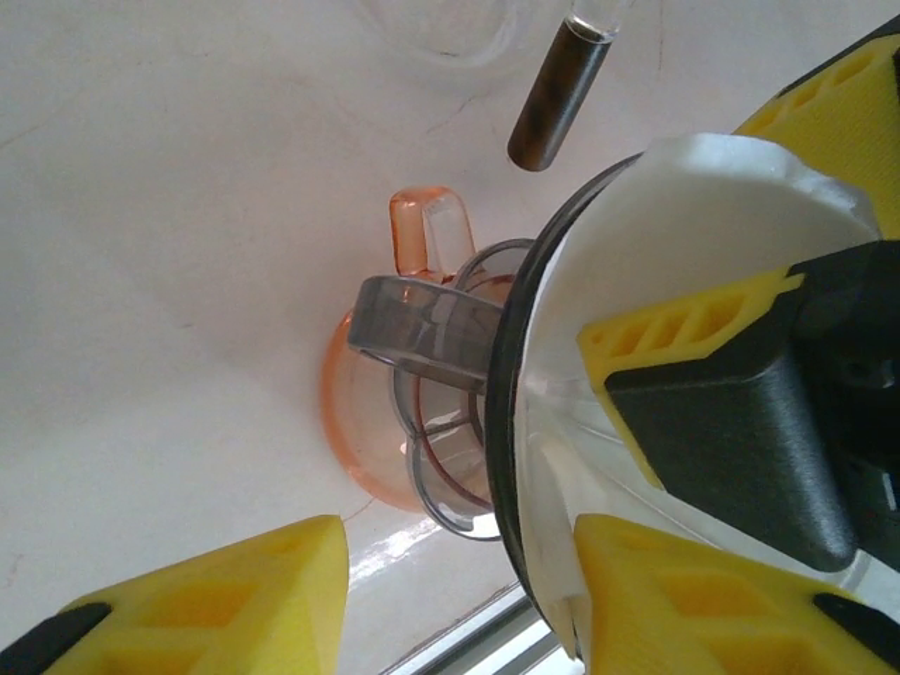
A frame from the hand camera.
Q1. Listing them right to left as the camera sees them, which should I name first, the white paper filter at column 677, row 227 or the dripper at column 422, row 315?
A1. the white paper filter

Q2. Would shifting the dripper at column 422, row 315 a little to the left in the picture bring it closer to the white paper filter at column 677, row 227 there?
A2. no

